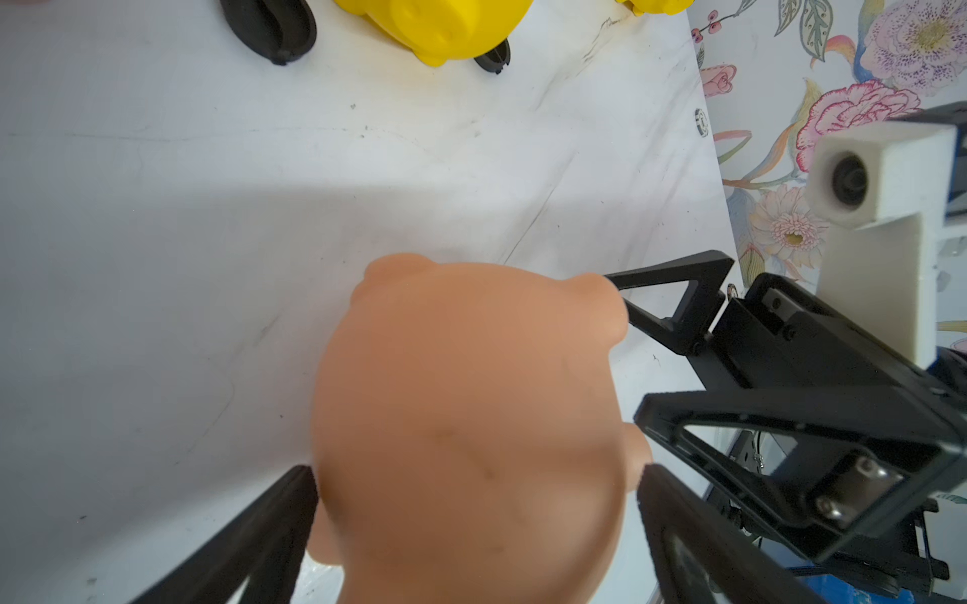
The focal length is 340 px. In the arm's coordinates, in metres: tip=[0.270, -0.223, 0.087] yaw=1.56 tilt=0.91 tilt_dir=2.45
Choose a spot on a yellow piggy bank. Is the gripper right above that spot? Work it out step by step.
Yellow piggy bank: pixel (448, 30)
Spot straight below the gripper: (479, 486)
Error right in the image ≈ 0.001 m
Error up in the image ≈ 0.160 m
Image right, in the arm's axes = (cos(yaw), sin(yaw)) = (cos(1.56), sin(1.56)) = (0.011, 1.000)
Image up, in the arm's axes = (-sin(yaw), cos(yaw)) = (-1.000, 0.011)
Move = error right · image right + error up · image up = 0.001 · (0.011, 1.000) + 0.160 · (-1.000, 0.011) = (-0.160, 0.003) m
Target = tip + move = (0.270, -0.223) + (-0.160, 0.003) = (0.110, -0.220) m
Length of the move = √((-0.160)² + 0.003²) = 0.160 m
Lined up (within 0.02 m)? 0.160 ≥ 0.02, so no
